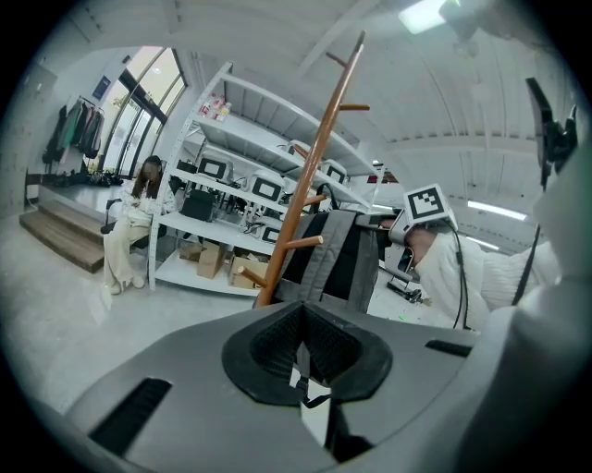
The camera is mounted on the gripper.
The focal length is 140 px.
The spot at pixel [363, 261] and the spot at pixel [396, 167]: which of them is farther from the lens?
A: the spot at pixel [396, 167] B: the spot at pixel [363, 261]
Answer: A: the spot at pixel [396, 167]
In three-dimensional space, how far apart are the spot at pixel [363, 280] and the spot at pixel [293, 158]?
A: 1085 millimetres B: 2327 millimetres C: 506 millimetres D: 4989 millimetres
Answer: A: 1085 millimetres
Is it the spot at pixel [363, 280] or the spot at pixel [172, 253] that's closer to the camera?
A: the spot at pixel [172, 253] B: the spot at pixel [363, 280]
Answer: B: the spot at pixel [363, 280]
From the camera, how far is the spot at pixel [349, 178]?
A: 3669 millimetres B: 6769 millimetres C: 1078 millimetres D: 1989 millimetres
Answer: D: 1989 millimetres
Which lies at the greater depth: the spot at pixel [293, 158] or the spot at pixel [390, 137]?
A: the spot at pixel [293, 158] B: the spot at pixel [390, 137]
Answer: B: the spot at pixel [390, 137]
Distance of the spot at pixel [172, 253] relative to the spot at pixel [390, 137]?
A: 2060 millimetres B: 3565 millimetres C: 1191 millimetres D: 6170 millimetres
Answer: B: 3565 millimetres
